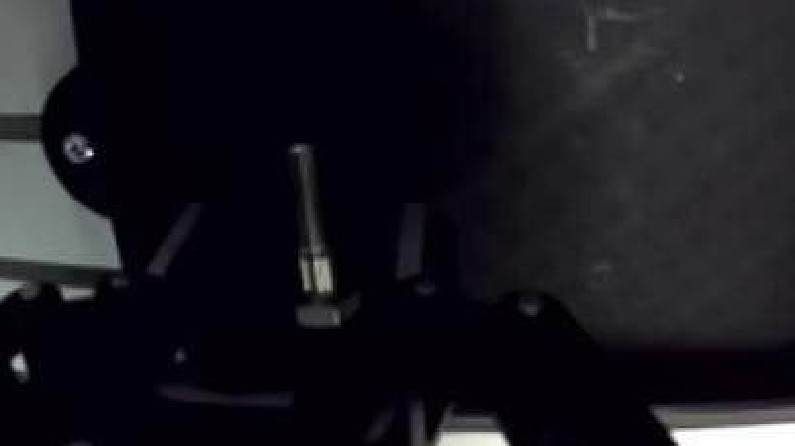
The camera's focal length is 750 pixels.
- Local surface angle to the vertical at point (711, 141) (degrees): 89 degrees
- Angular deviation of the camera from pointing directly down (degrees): 33 degrees
